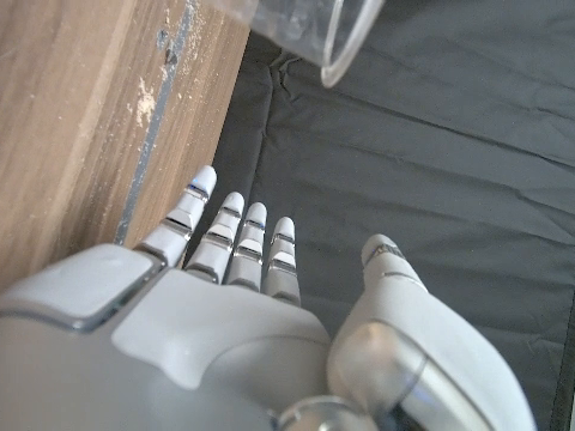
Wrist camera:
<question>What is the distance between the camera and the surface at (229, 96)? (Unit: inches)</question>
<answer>~20.1 inches</answer>
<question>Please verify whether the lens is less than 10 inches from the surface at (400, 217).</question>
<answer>no</answer>
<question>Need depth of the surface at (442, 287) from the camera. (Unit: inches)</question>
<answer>~22.6 inches</answer>
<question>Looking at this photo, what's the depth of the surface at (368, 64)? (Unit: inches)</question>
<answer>~22.8 inches</answer>
